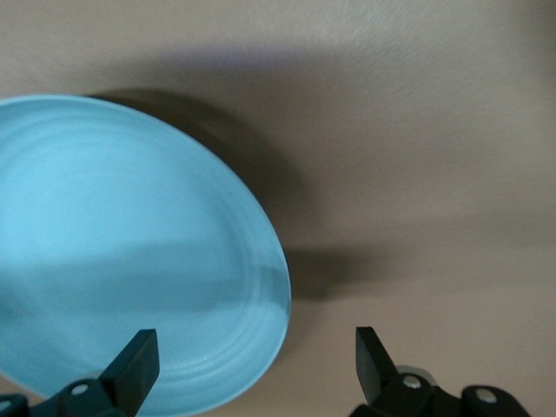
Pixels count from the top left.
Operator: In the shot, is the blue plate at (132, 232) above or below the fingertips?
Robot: In the shot, the blue plate at (132, 232) is above the fingertips.
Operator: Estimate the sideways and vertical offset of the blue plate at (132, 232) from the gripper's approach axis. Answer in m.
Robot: Move 0.075m left and 0.043m up.
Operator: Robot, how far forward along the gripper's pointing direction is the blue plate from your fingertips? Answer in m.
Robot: I'd say 0.038m.
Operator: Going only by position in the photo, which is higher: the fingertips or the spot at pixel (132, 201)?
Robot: The spot at pixel (132, 201) is higher in the photo.
